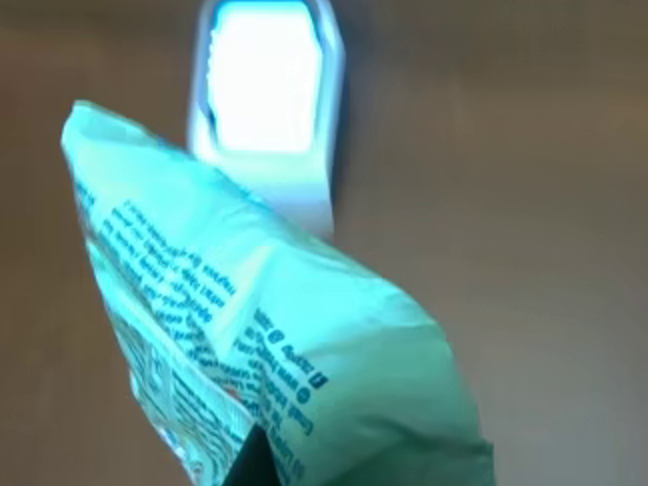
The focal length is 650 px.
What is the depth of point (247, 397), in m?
0.089
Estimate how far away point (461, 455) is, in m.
0.077
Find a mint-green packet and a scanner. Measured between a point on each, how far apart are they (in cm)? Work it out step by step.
Mint-green packet: at (261, 333), depth ≈ 8.5 cm
Scanner: at (267, 91), depth ≈ 39.4 cm
Offset in the image plane ≈ 9.9 cm
Depth offset = 39.4 - 8.5 = 30.9 cm
Straight-line distance = √(offset in the image plane² + depth offset²) = √(9.9² + 30.9²) = 32.4 cm
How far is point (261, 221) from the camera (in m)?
0.100
